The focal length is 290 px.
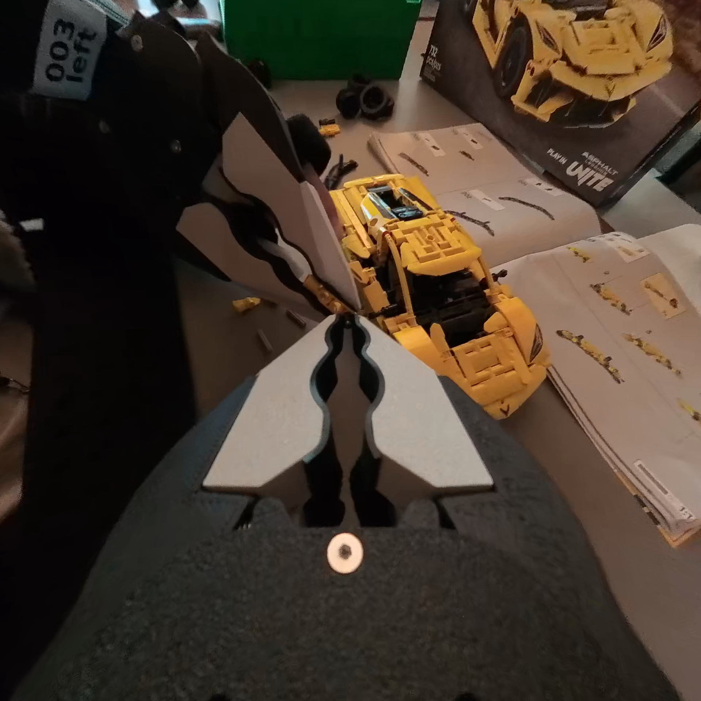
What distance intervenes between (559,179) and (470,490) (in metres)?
0.511

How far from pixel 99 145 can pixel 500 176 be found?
43.7 cm

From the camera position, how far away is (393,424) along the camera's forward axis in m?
0.078

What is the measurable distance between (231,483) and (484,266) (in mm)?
248

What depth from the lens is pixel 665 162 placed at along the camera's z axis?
147.6 centimetres

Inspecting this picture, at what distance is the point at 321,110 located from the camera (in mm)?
444

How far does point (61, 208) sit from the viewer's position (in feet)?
0.884

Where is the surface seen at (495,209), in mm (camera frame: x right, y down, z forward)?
(172, -168, 350)

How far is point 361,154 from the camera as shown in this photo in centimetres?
40.3

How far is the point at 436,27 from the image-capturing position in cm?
46.1

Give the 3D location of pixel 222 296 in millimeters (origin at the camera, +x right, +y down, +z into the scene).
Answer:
(-120, -51, 277)

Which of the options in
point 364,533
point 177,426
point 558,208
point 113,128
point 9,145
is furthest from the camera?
point 558,208

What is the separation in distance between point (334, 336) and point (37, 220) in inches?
13.87

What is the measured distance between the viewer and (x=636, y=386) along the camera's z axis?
26.8 centimetres

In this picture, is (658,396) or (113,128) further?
(658,396)

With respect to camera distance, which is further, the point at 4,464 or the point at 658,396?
the point at 658,396

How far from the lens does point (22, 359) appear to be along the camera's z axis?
0.223 metres

